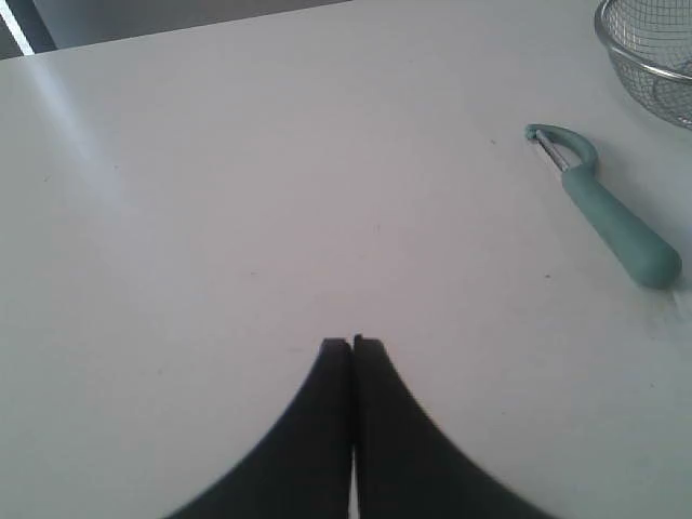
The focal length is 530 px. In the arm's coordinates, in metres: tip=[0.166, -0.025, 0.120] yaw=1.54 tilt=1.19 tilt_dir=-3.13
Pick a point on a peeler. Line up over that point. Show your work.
Peeler: pixel (650, 260)
Going straight down, the gripper lands: below the image
Gap right in the image ≈ 0.145 m
Gap up in the image ≈ 0.129 m
Image right, in the arm's axes = (cos(yaw), sin(yaw)) = (cos(1.54), sin(1.54)) = (0.031, 1.000)
Image up, in the arm's axes = (-sin(yaw), cos(yaw)) = (-1.000, 0.031)
Move = gap right · image right + gap up · image up = 0.145 · (0.031, 1.000) + 0.129 · (-1.000, 0.031) = (-0.125, 0.149) m
Goal = tip + move = (0.166, -0.025) + (-0.125, 0.149) = (0.041, 0.124) m
Distance to move = √((-0.125)² + 0.149²) = 0.194 m
Lined up before the move (within 0.02 m)? 0.194 ≥ 0.02, so no
